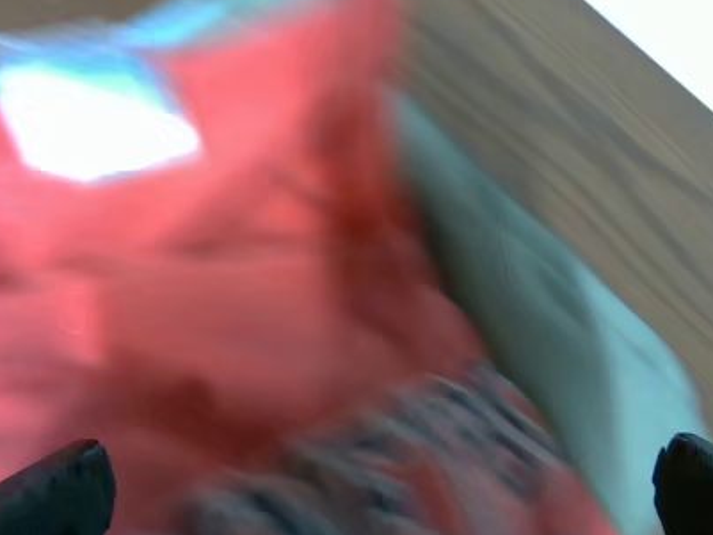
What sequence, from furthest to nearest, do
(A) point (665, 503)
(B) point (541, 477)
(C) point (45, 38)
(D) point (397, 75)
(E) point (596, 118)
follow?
(E) point (596, 118) → (D) point (397, 75) → (C) point (45, 38) → (B) point (541, 477) → (A) point (665, 503)

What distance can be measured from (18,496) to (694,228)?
388mm

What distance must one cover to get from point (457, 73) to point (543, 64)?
67mm

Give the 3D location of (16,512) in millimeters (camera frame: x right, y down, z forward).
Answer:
(-42, 30, 73)

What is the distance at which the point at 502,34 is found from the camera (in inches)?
14.93

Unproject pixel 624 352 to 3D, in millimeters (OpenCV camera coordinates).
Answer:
(114, 36, 240)

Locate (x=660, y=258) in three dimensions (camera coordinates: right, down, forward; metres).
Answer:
(0.186, -0.005, 0.342)

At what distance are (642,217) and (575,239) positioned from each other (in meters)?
0.056

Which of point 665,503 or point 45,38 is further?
point 45,38

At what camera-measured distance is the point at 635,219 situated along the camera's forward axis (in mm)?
349

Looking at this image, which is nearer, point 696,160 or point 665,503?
point 665,503

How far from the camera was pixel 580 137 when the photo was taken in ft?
1.189

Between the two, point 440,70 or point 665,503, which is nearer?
point 665,503

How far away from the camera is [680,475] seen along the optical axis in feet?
0.285

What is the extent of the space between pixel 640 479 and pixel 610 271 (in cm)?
14.3

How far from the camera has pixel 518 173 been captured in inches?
13.33

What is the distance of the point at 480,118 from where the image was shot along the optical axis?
1.140 feet

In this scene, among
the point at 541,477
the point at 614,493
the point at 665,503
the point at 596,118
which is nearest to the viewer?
the point at 665,503

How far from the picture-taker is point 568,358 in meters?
0.223

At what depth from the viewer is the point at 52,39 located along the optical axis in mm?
298

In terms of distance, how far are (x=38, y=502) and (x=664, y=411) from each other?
0.772 feet

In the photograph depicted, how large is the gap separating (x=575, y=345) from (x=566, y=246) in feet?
0.374

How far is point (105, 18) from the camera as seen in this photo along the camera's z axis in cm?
31.0
